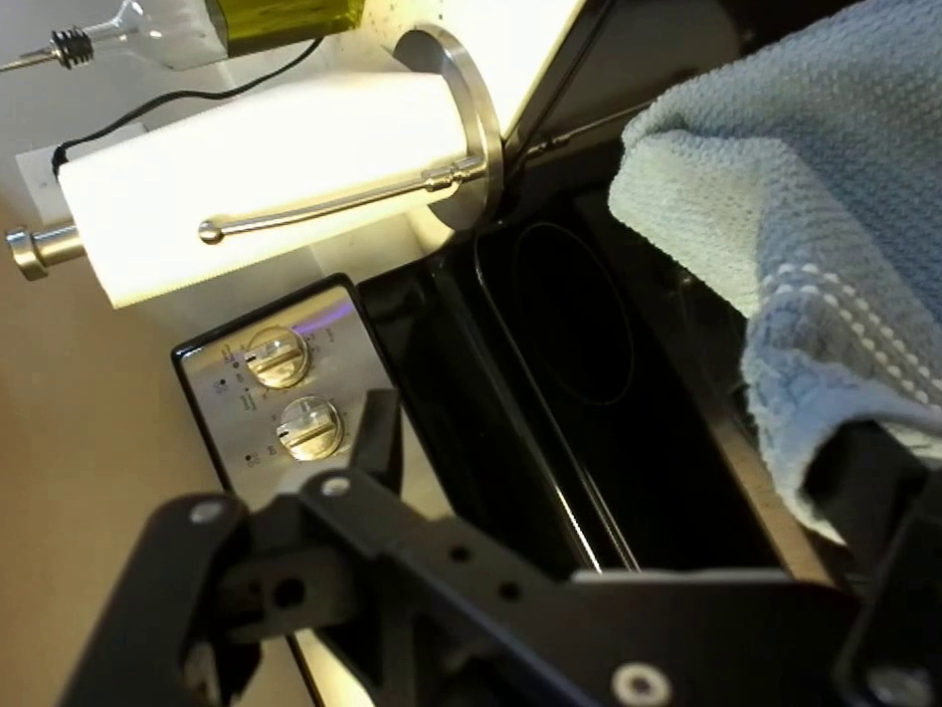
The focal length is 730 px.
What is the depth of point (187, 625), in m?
0.086
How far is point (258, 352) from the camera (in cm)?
60.5
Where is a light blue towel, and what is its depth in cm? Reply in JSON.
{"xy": [856, 175], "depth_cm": 27.4}
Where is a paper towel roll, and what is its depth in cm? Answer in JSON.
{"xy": [339, 132], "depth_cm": 53.2}
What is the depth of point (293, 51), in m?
0.722
